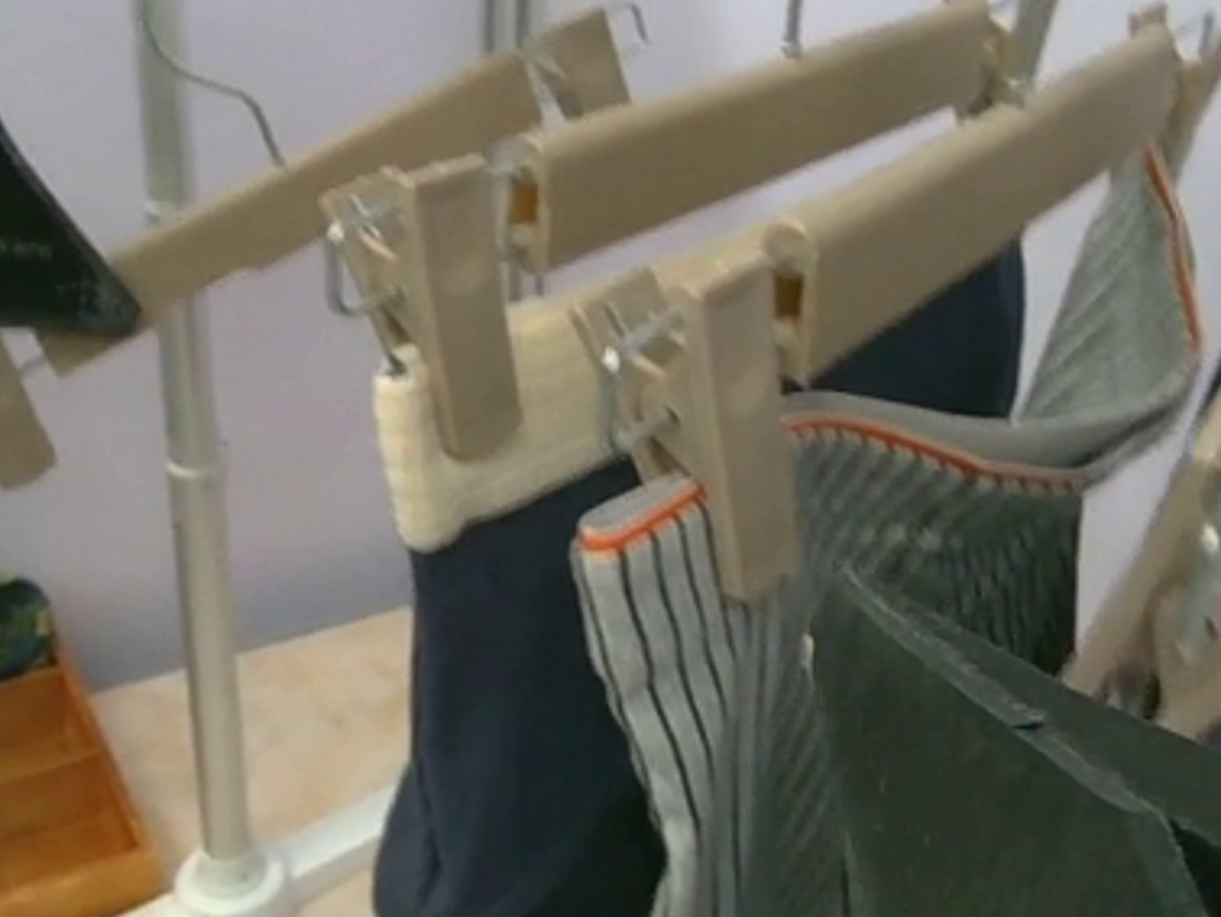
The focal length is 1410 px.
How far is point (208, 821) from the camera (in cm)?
68.4
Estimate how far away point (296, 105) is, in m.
0.85
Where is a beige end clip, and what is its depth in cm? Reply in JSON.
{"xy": [678, 341], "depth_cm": 22.4}
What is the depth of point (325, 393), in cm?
94.1
